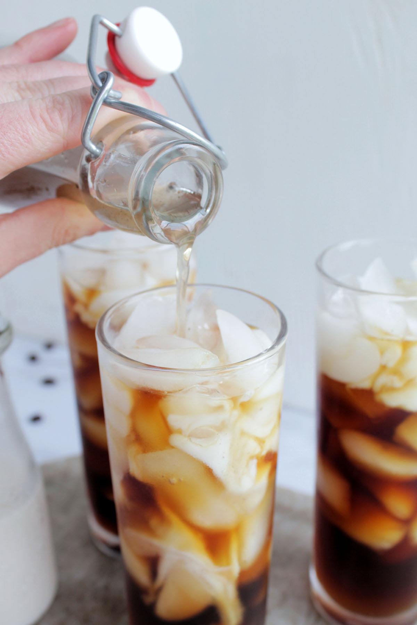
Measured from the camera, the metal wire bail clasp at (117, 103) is 0.26 metres away.
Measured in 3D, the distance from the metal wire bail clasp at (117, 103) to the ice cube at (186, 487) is 0.11 metres.
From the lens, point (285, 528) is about 0.39 metres away.
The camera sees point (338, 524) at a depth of 0.34 metres.
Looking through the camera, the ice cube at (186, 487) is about 0.27 metres away.
